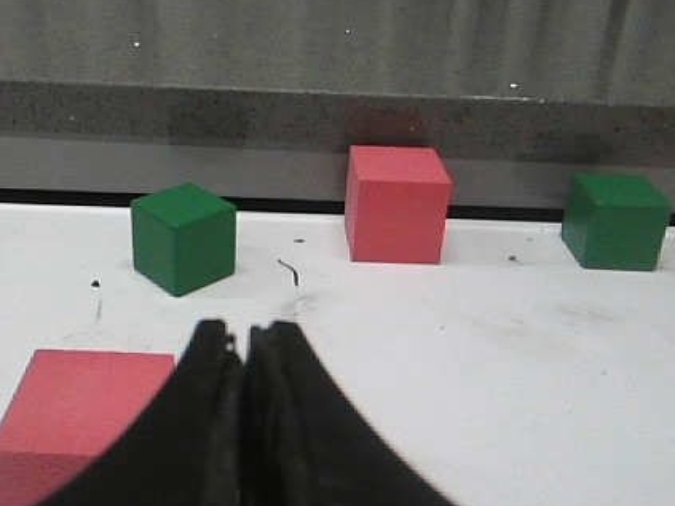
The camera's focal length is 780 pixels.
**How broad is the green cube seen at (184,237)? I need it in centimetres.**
The real-world width of the green cube seen at (184,237) is close to 6.4 centimetres.

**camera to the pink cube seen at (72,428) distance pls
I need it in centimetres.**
The pink cube seen at (72,428) appears at a camera distance of 28.7 centimetres.

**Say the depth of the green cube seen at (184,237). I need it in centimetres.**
The green cube seen at (184,237) has a depth from the camera of 46.4 centimetres.

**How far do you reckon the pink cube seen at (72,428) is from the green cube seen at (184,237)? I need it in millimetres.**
The direct distance between the pink cube seen at (72,428) and the green cube seen at (184,237) works out to 189 millimetres.

